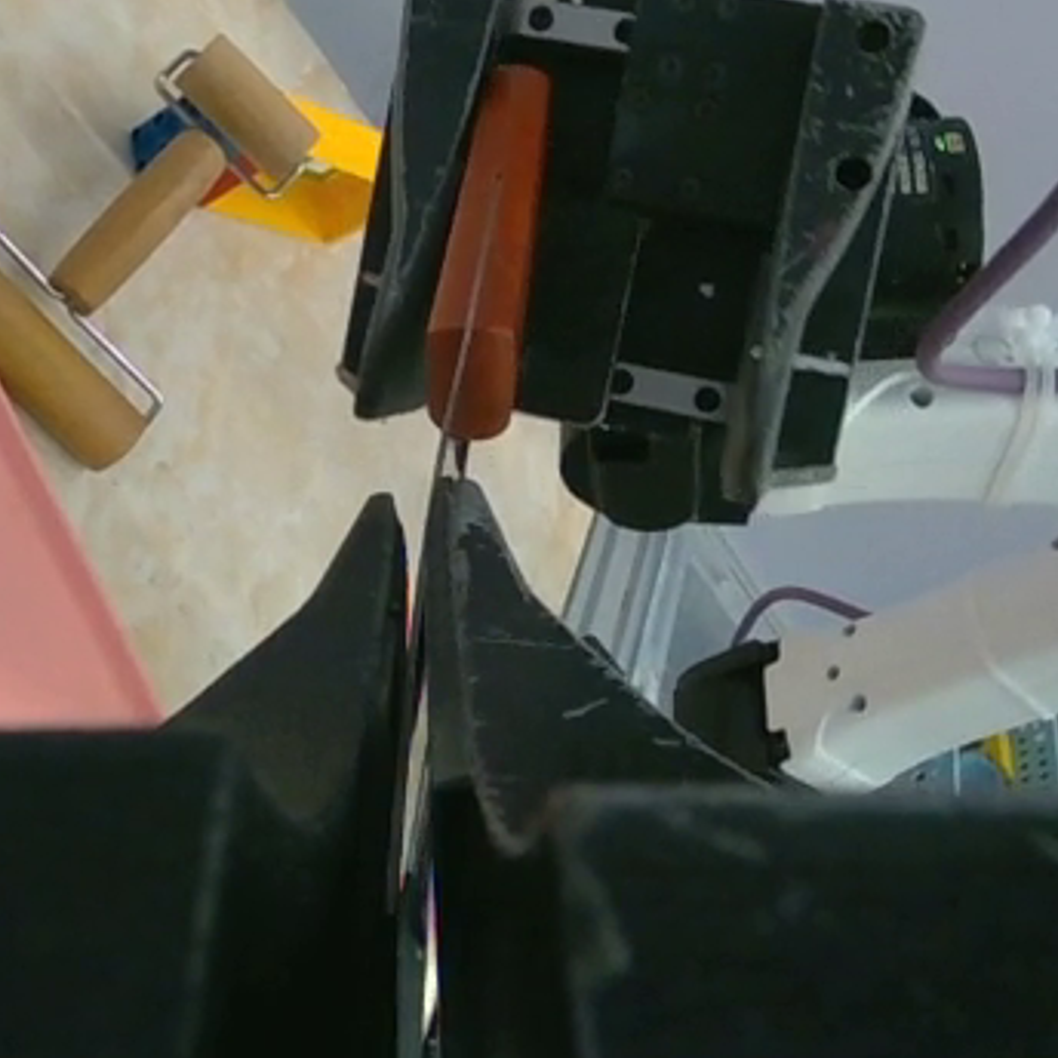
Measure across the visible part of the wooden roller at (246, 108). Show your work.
True size ≈ 6.2 cm
Edge pixels: (197, 59), (304, 165)
Apparent size = √((304 − 197)² + (165 − 59)²) = 151 px
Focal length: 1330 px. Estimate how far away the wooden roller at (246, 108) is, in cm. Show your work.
Depth = focal length × true size ÷ apparent size = 1330 × 6.2 ÷ 151 = 54.6 cm
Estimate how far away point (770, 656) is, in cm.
63.6
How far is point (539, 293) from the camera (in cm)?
29.4
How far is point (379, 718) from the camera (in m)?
0.086
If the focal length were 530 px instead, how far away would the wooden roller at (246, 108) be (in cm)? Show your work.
Depth = focal length × true size ÷ apparent size = 530 × 6.2 ÷ 151 = 21.8 cm
